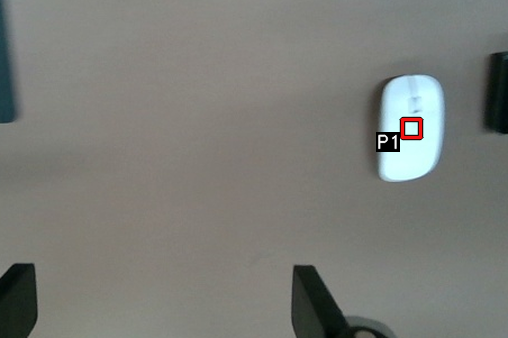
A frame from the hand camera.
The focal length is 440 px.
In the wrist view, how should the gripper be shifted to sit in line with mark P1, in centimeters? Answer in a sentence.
The gripper is lined up with mark P1 once it moves 22.6 cm to the right and 3.5 cm up.
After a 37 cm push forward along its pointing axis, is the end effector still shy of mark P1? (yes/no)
no
